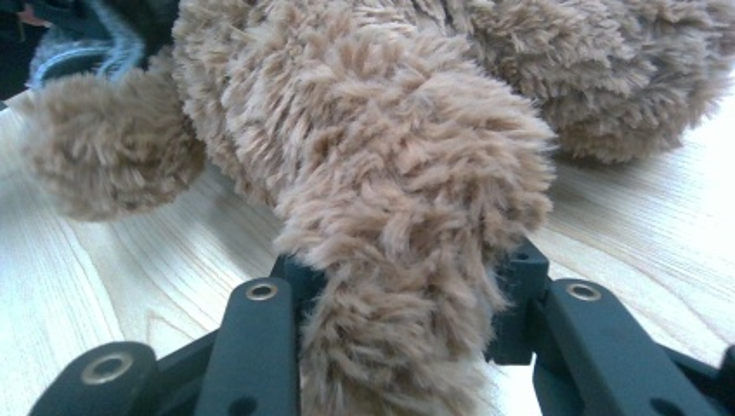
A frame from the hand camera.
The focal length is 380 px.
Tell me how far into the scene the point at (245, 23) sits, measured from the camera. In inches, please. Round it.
4 inches

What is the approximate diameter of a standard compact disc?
About 12 centimetres

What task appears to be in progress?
Grasping a plush toy

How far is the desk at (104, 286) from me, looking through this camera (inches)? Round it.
8 inches

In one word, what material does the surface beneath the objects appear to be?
Wood

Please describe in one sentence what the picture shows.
A dark gripper is closed around part of a fluffy brown plush toy that is resting on a light wood-grain surface.

